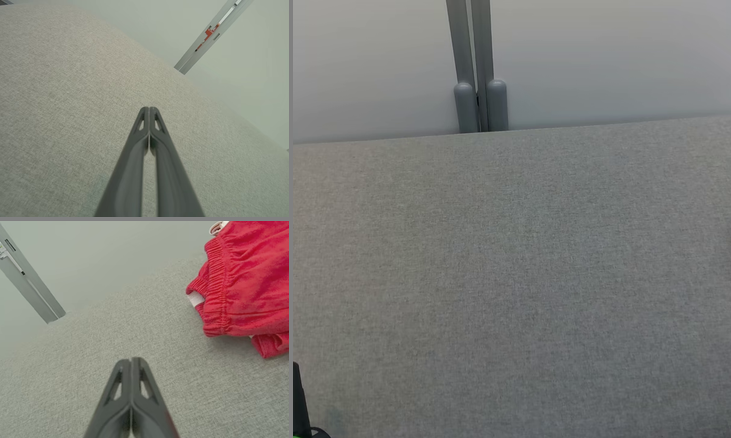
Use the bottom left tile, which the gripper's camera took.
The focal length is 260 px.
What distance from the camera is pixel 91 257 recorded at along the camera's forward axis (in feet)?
2.44

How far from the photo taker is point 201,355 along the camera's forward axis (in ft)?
0.78

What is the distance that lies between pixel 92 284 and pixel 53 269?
0.400 ft

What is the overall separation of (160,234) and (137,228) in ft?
0.22

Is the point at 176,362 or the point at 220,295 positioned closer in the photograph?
the point at 220,295

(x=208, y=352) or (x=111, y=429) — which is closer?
(x=111, y=429)

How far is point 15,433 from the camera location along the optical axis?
0.842 ft

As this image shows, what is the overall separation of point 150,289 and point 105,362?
0.14 metres

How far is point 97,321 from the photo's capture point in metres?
0.37

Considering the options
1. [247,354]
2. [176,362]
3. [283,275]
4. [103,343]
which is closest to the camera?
[283,275]

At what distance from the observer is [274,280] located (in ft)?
0.64

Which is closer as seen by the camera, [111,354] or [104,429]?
[104,429]

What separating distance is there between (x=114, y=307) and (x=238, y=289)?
21.6cm

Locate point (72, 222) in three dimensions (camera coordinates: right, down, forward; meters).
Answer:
(-0.191, -0.284, 0.687)

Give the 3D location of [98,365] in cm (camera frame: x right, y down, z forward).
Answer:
(-5.1, 4.1, 28.6)

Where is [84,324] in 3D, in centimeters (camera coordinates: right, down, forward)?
(-8.9, -0.7, 38.3)

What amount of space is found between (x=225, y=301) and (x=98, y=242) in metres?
0.59

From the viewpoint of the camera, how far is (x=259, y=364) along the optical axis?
8.26 inches

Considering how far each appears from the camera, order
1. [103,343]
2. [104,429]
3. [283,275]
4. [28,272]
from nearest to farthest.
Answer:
[104,429] < [283,275] < [103,343] < [28,272]

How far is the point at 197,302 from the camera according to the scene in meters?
0.29

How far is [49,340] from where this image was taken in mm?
393

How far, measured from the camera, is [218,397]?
0.20 meters

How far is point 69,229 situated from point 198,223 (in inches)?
14.20
